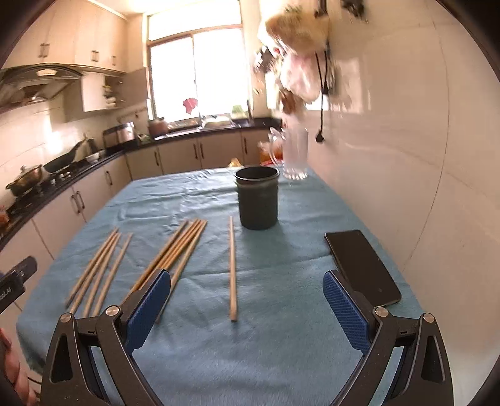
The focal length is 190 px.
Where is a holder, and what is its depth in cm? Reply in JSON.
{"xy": [258, 198], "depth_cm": 32.1}
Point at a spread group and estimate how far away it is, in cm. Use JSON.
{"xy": [100, 269], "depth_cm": 26.7}
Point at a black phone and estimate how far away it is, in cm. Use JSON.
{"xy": [361, 265], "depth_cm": 23.9}
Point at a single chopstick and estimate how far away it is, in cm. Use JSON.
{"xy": [232, 265], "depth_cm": 27.6}
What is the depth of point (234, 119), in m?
1.886
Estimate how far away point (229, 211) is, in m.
0.421
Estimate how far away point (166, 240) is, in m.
0.342
